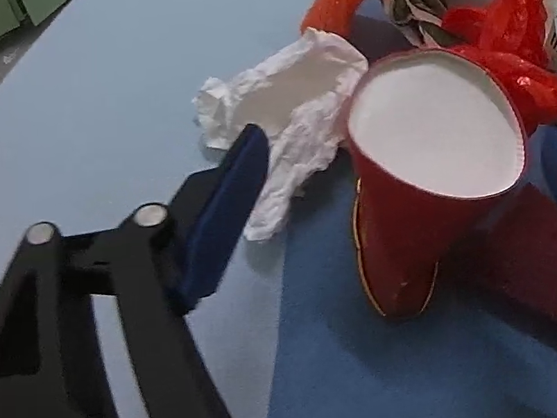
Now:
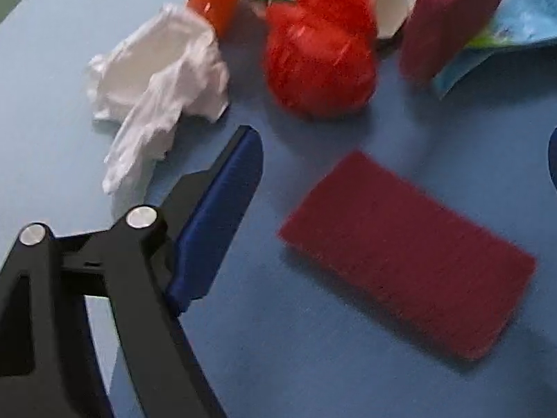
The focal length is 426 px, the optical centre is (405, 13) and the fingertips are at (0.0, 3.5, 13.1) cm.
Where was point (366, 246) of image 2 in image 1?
[550, 275]
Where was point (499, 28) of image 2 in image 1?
out of view
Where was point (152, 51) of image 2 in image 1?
[296, 81]
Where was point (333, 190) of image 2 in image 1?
[517, 224]
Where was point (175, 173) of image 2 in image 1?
[322, 213]
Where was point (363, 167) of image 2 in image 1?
[539, 200]
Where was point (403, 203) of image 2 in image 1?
out of view
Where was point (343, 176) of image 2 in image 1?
[522, 209]
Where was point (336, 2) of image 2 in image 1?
[530, 45]
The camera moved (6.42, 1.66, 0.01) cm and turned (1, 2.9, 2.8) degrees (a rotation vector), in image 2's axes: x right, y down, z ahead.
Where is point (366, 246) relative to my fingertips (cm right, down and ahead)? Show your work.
Match in image 1: (550, 275)
Lens distortion: too large to triangulate
Depth by eye ≈ 12.9 cm
Right of the camera ≈ -1.3 cm
Down from the camera ≈ 7.9 cm
Offset = (right, down, depth) - fingertips = (-1.3, 7.9, 12.9) - (0.0, 3.5, 13.1) = (-1.3, 4.4, -0.2) cm
If I closed now, would that point be between the fingertips? no
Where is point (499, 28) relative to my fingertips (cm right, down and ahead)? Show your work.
Match in image 1: out of view, so can't triangulate
Depth by eye ≈ 19.8 cm
Right of the camera = (x - centre x) · depth / focal length = (499 - 405) · 19.8 / 426 = 4.4 cm
Down from the camera = (y - centre y) · depth / focal length = (28 - 13) · 19.8 / 426 = 0.7 cm
Offset = (right, down, depth) - fingertips = (4.4, 0.7, 19.8) - (0.0, 3.5, 13.1) = (4.4, -2.8, 6.7) cm
If I closed now, would that point be between the fingertips? no
